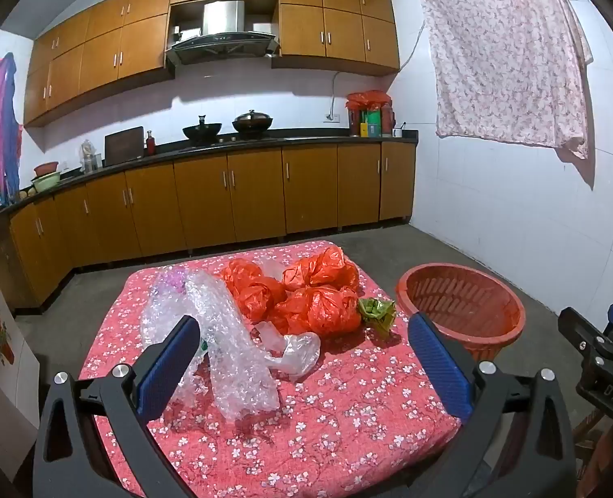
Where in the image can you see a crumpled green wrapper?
(376, 311)

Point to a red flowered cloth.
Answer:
(305, 427)

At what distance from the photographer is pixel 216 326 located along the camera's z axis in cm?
23.4

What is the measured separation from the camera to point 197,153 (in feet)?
4.829

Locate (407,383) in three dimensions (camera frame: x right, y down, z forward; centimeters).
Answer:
(12.5, 16.7, 26.0)

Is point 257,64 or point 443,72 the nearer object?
point 443,72

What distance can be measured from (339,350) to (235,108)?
2174 mm

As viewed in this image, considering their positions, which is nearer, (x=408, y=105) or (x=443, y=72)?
(x=443, y=72)

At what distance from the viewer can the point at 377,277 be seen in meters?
1.424

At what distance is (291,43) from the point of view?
1.461 m

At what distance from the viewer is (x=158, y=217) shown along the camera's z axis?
1557 millimetres

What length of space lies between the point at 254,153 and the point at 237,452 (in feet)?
5.459

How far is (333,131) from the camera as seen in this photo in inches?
86.25

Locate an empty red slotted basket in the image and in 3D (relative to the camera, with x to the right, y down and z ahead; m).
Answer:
[463,305], at (0.383, 0.139, 0.516)

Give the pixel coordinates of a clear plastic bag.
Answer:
[297, 350]

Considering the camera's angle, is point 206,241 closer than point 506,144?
No

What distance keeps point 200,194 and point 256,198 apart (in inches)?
15.75

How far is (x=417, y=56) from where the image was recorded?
149.8cm

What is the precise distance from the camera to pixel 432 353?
85 millimetres

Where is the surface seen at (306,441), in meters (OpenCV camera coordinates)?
(0.000, 0.198, 0.202)

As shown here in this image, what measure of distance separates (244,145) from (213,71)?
95.8 cm
